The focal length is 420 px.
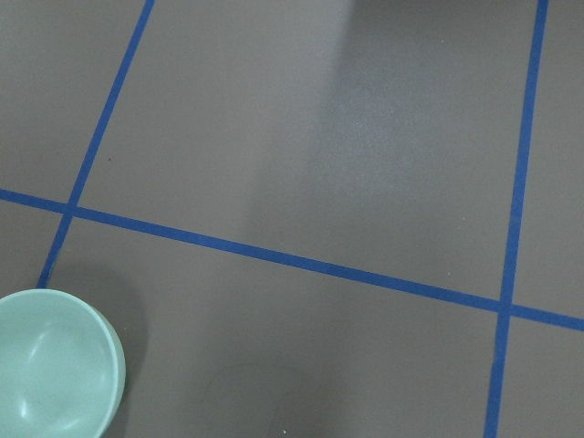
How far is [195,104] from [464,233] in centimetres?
28.2

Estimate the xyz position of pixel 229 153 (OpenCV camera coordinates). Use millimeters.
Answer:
(-60, -61, 404)

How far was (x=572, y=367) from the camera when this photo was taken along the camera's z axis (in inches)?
13.61

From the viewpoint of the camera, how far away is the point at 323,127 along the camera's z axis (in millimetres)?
404

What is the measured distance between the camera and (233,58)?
42.7cm

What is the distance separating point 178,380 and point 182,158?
0.202 metres

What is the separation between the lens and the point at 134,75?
1.407 ft

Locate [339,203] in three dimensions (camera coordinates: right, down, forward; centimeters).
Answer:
(4.4, -1.2, 38.7)

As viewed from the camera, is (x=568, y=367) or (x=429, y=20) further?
(x=429, y=20)

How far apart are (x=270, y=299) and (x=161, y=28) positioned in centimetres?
30.2

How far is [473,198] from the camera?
1.249ft

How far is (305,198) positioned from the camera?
1.279ft

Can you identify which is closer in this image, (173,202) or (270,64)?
(173,202)

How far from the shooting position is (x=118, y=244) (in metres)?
0.390

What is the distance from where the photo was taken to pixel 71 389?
1.172ft

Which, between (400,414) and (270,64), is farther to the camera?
(270,64)

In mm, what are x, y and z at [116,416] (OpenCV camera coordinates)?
(-149, 169, 356)

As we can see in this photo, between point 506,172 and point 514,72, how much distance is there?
0.340 ft

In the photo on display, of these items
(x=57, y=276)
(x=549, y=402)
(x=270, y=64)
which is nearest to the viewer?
(x=549, y=402)

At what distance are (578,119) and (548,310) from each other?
7.17 inches

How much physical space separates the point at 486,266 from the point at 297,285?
0.546 feet

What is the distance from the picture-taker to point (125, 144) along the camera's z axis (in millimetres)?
412

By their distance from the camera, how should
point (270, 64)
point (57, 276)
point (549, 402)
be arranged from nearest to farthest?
point (549, 402) → point (57, 276) → point (270, 64)
